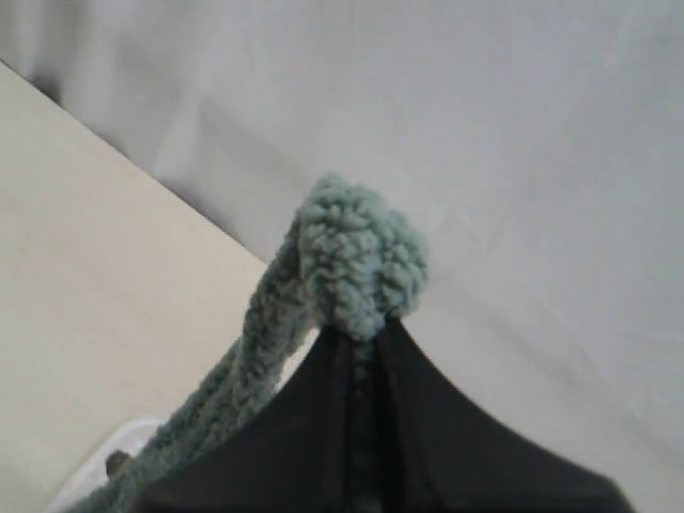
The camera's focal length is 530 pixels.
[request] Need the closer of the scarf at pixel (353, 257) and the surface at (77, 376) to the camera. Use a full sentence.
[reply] Depth-wise, of the scarf at pixel (353, 257) and the surface at (77, 376), the nearer is the scarf at pixel (353, 257).
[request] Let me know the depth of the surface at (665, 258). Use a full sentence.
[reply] The surface at (665, 258) lies at roughly 0.427 m from the camera.
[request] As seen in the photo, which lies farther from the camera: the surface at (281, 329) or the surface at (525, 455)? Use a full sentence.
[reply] Of the surface at (281, 329) and the surface at (525, 455), the more distant from the viewpoint is the surface at (281, 329).
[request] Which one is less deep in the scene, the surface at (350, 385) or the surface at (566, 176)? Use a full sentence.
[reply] Between the surface at (350, 385) and the surface at (566, 176), the one closer to the camera is the surface at (350, 385).
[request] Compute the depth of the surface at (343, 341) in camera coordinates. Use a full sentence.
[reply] The surface at (343, 341) lies at roughly 0.104 m from the camera.
